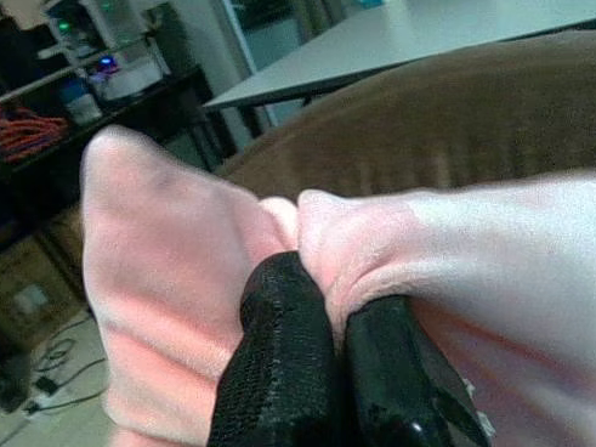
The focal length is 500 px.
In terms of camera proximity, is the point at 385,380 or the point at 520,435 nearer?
the point at 385,380

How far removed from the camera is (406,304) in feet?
0.235

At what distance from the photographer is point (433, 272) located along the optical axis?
7.3 cm

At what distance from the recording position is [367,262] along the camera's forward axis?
0.075m

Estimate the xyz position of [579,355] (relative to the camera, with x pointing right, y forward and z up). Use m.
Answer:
(0.049, 0.086, -0.023)

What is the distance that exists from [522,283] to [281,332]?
39mm

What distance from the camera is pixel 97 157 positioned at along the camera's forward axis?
9.3 cm

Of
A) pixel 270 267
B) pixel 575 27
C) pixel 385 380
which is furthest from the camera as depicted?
pixel 575 27

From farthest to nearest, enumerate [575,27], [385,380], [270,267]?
1. [575,27]
2. [270,267]
3. [385,380]

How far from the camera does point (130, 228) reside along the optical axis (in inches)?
3.76

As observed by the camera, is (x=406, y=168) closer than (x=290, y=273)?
No

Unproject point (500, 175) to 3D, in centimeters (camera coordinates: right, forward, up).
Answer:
(23.2, 56.8, 5.4)

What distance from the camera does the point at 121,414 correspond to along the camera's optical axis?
101 millimetres

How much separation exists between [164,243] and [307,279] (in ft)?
0.110

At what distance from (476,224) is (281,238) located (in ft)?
0.142

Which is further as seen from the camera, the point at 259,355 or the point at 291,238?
the point at 291,238

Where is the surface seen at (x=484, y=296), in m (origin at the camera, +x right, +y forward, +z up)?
(0.029, 0.075, -0.011)

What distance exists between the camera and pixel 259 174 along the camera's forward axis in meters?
0.709

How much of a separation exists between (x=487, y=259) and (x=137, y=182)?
2.55 inches

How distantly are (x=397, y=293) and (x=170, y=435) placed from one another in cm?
5.7

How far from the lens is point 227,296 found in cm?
9.8

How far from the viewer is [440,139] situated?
0.611 meters

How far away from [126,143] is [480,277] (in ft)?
0.224
